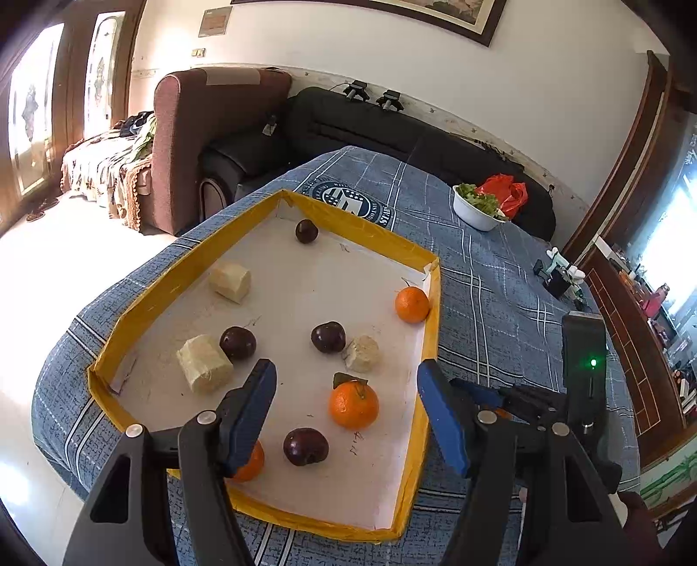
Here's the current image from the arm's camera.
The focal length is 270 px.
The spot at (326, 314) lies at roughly 26.1 centimeters from the camera.
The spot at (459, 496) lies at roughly 16.3 centimeters from the camera.
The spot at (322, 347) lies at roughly 22.0 centimeters from the camera.
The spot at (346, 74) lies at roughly 133.0 centimeters from the camera.
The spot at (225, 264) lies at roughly 22.6 centimeters from the camera.
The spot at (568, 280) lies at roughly 44.3 centimeters from the camera.
